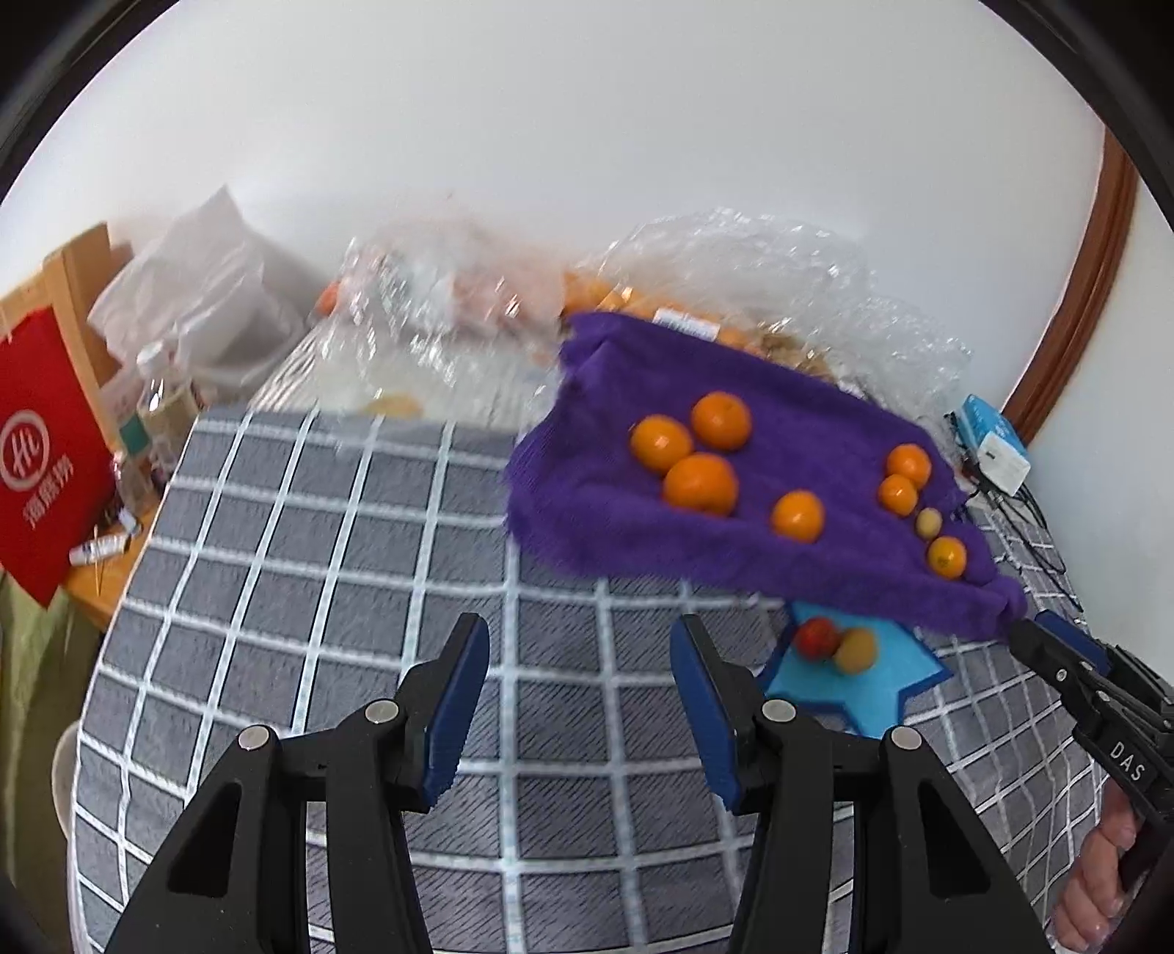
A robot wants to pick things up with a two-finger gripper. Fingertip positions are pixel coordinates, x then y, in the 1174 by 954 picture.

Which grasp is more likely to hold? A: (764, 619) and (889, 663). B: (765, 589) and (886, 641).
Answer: A

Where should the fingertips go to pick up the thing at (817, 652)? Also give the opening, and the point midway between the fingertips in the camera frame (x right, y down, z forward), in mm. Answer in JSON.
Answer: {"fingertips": [[764, 622], [889, 671]], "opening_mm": 87, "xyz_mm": [131, 73, 200]}

